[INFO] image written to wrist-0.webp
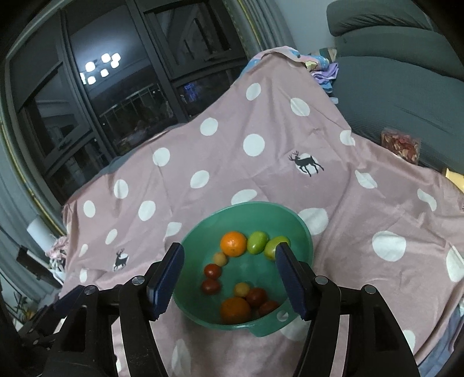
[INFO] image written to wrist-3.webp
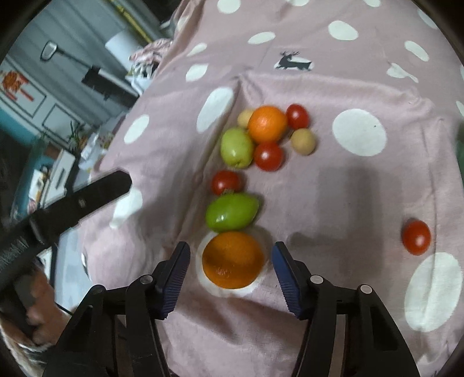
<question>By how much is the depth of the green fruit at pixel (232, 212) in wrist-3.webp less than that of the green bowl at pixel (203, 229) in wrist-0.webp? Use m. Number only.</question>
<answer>0.165</answer>
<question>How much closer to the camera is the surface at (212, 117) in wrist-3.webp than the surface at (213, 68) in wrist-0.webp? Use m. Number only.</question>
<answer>0.821</answer>
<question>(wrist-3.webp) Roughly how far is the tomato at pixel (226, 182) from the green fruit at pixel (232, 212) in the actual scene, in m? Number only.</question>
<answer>0.033</answer>
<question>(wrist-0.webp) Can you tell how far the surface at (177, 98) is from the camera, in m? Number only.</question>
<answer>1.032</answer>
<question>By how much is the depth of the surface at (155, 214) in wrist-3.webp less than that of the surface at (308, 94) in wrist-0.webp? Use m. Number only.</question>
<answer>0.251</answer>
